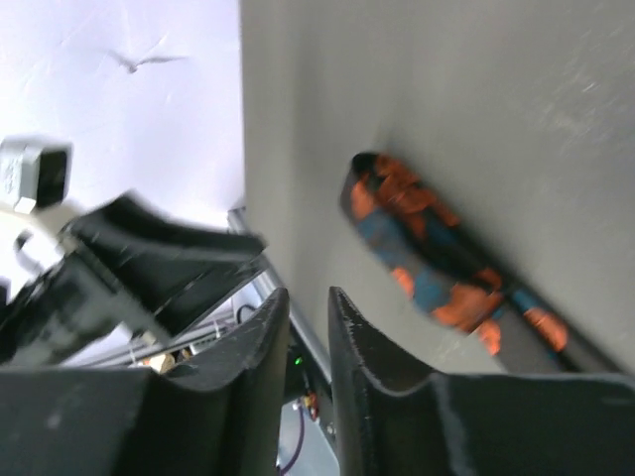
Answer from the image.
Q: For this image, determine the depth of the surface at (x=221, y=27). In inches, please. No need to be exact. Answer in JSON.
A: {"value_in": 20}
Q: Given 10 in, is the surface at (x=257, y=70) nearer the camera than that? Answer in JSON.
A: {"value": false}
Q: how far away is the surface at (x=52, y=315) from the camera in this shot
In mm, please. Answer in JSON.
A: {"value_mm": 261}
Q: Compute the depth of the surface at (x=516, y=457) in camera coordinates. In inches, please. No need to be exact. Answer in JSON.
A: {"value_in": 1}
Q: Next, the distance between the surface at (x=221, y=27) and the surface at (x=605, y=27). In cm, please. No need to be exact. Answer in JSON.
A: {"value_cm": 47}
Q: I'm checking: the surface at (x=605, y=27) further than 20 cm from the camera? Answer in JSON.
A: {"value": false}
